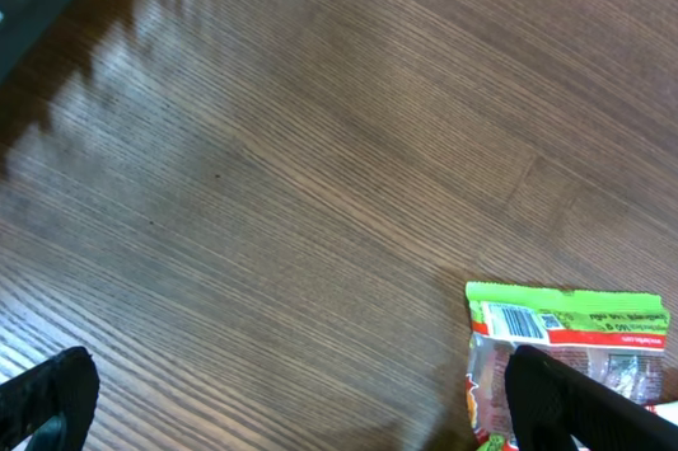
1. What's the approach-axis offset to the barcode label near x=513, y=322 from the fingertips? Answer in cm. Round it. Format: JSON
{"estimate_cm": 13}
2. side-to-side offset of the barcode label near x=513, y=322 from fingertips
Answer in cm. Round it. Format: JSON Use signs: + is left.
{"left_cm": -13}
